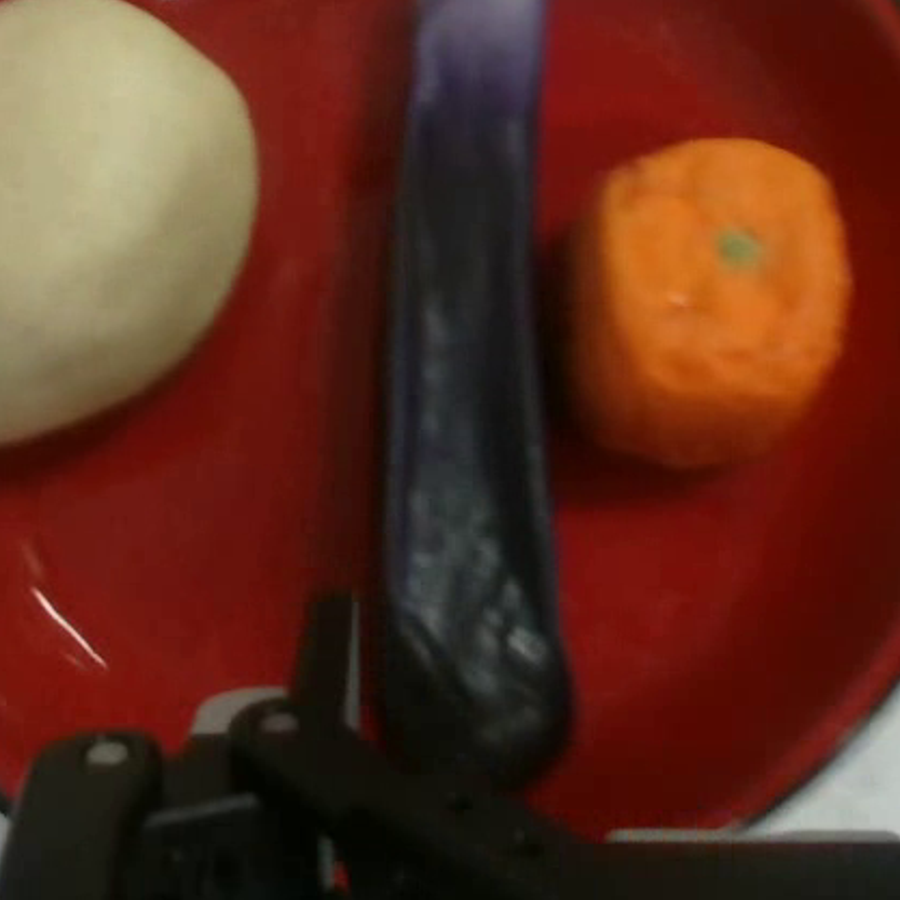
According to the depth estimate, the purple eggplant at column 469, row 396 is two hundred fifty millimetres from the camera.
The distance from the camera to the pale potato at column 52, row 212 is two hundred forty-three millimetres.
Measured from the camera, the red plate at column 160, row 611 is two hundred eighty-one millimetres away.
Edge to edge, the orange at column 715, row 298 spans fifty-three millimetres.
